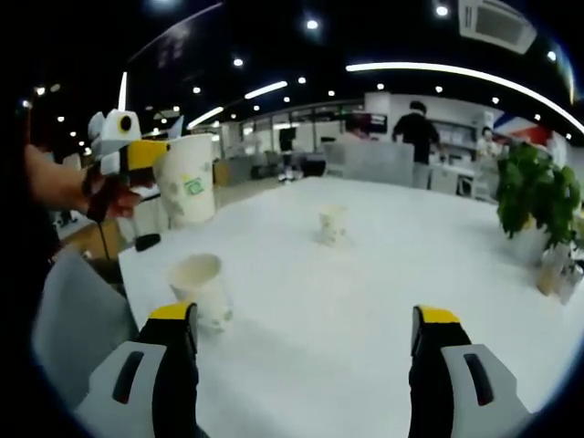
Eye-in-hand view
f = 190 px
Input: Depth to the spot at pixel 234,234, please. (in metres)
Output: 0.53 m
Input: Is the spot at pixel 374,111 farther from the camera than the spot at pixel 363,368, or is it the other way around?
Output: The spot at pixel 374,111
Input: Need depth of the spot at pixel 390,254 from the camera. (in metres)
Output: 0.39 m
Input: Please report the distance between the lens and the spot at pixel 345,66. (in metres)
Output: 3.12 m
